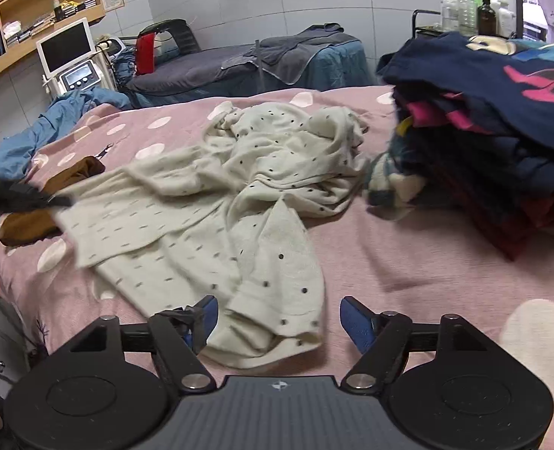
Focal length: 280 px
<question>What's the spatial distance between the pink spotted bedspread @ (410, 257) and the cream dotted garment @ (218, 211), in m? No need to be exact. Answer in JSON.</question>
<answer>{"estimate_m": 0.16}</answer>
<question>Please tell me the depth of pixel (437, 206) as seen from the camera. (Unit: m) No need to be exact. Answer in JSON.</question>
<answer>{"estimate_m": 0.18}</answer>
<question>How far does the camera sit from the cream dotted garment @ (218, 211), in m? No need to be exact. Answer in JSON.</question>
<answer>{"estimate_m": 0.23}</answer>
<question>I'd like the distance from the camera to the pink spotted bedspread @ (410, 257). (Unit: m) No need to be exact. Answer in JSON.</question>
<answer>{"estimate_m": 0.18}</answer>
